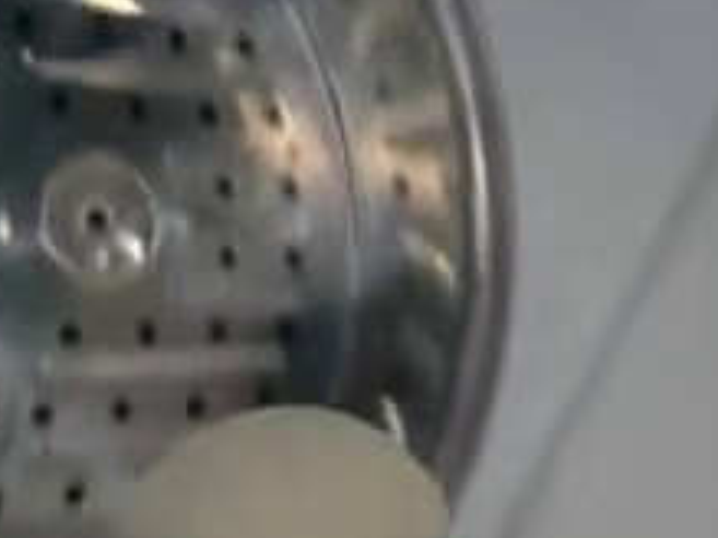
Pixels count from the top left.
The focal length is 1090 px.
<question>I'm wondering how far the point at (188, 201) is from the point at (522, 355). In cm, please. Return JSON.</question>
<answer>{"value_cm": 25.0}</answer>
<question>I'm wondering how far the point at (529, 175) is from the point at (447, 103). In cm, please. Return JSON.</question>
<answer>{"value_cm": 23.9}</answer>
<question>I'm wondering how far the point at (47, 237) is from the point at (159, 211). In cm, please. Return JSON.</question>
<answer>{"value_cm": 3.6}</answer>
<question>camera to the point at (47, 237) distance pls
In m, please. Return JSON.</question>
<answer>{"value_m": 0.311}</answer>
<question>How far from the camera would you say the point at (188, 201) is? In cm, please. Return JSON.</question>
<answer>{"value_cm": 33.5}</answer>
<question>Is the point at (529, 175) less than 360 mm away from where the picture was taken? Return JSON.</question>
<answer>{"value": false}</answer>
